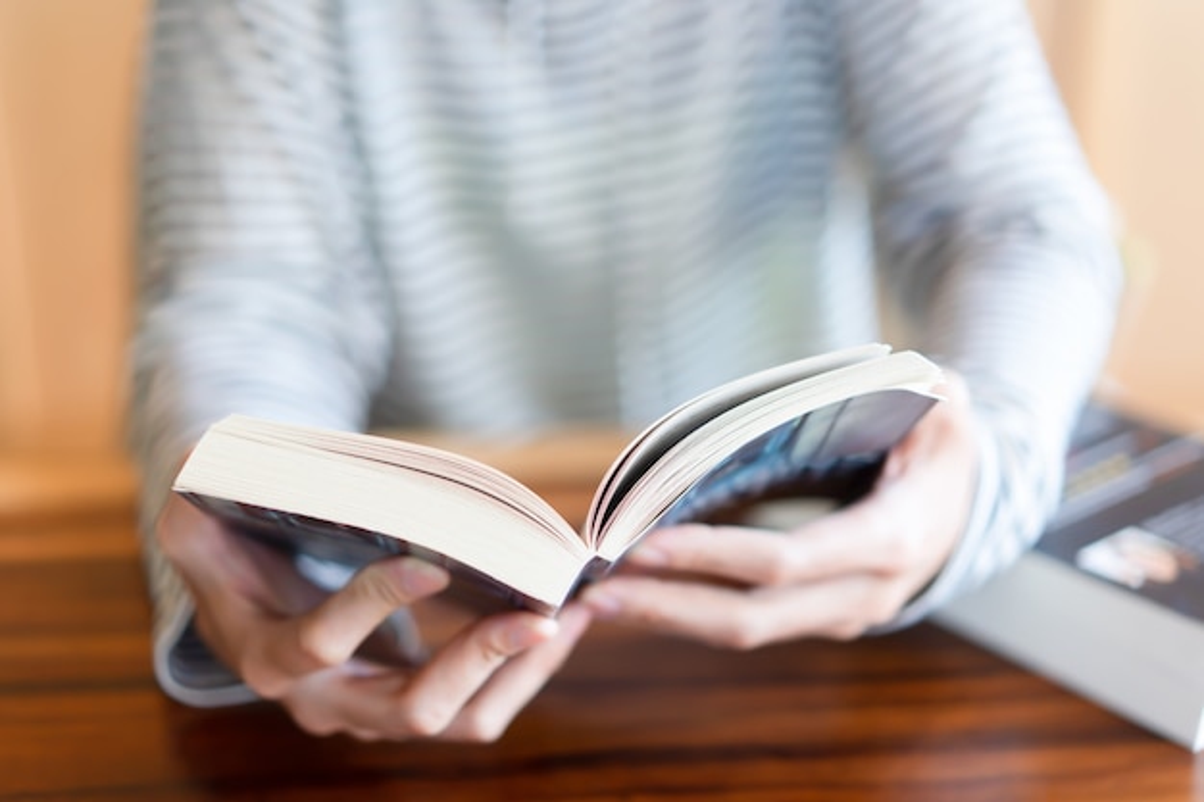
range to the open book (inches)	20.0
